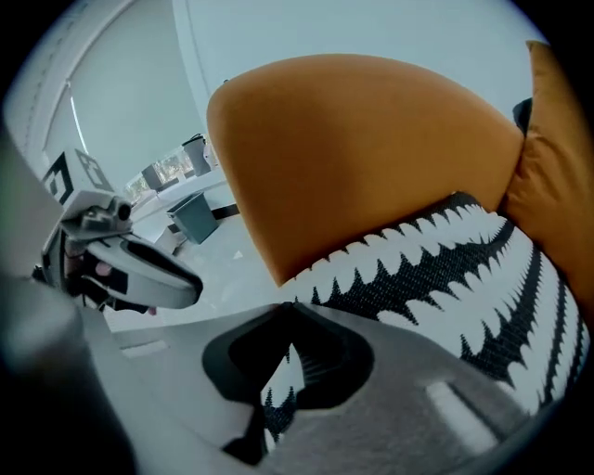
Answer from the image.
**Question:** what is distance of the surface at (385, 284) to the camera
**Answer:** 10.2cm.

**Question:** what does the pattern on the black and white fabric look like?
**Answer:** jagged, zigzag-edged stripes

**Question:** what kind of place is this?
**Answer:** a bright indoor room

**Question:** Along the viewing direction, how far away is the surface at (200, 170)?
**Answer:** 80.4cm.

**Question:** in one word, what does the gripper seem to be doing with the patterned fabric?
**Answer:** grasping

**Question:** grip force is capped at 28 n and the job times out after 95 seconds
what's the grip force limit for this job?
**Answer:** 28 n

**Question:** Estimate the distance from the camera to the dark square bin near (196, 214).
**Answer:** 79.7cm.

